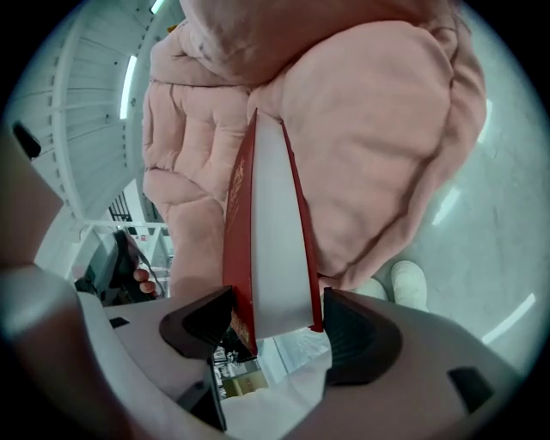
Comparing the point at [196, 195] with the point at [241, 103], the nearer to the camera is the point at [241, 103].
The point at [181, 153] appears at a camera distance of 16 in.
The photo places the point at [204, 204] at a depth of 17 in.
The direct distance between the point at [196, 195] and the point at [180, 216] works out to 4 in.
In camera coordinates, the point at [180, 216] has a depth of 15 in.
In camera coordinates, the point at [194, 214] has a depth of 16 in.
